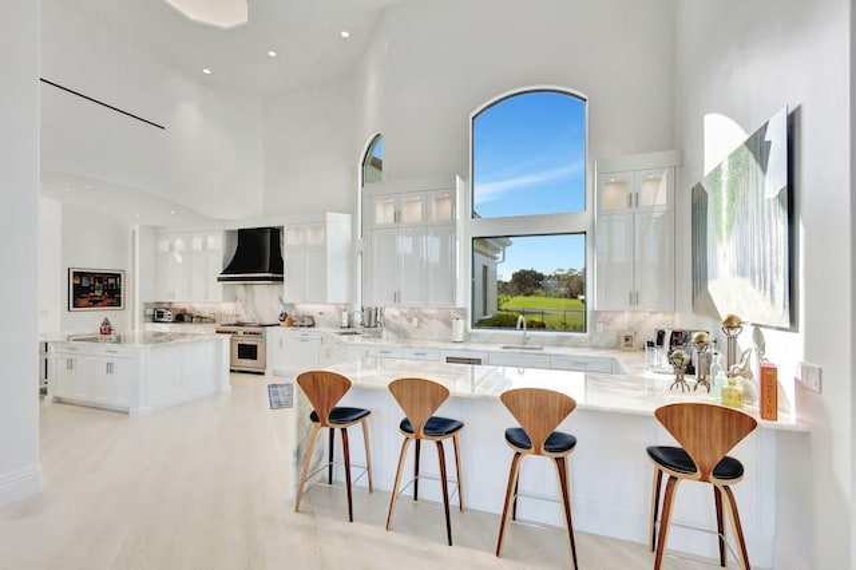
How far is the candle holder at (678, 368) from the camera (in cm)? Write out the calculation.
Endpoints: (680, 349), (680, 390)
Physical size ≈ 26.6 cm
Size in the image = 390 − 349 = 41 px
Focal length ≈ 420 px
Distance = focal length × physical size / size in the image = 420 × 26.6 / 41 = 272.5 cm
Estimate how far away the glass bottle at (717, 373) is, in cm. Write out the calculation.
Endpoints: (718, 351), (718, 401)
Physical size ≈ 29.2 cm
Size in the image = 401 − 351 = 50 px
Distance = focal length × physical size / size in the image = 420 × 29.2 / 50 = 245.3 cm
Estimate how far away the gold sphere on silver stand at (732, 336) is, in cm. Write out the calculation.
Endpoints: (730, 314), (730, 369)
Physical size ≈ 33.2 cm
Size in the image = 369 − 314 = 55 px
Distance = focal length × physical size / size in the image = 420 × 33.2 / 55 = 253.5 cm
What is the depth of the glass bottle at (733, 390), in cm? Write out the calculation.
Endpoints: (732, 376), (732, 408)
Physical size ≈ 17.3 cm
Size in the image = 408 − 376 = 32 px
Distance = focal length × physical size / size in the image = 420 × 17.3 / 32 = 227.1 cm
